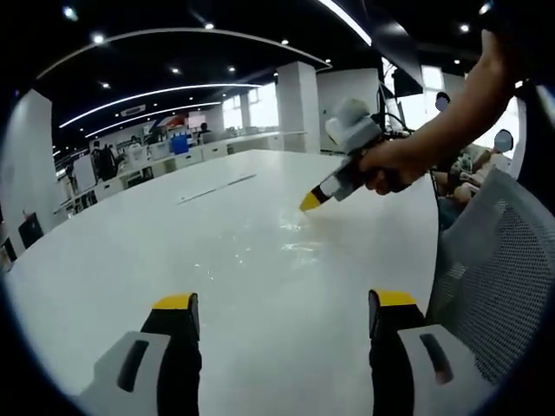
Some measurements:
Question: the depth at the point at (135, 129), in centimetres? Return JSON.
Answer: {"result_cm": 362.4}

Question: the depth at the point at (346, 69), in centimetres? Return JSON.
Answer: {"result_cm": 326.2}

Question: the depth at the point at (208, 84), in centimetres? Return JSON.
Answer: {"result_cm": 385.1}

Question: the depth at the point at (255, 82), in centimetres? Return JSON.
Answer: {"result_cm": 432.6}

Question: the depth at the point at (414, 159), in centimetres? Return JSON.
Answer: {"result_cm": 19.4}

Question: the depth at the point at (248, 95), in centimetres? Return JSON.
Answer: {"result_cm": 466.6}

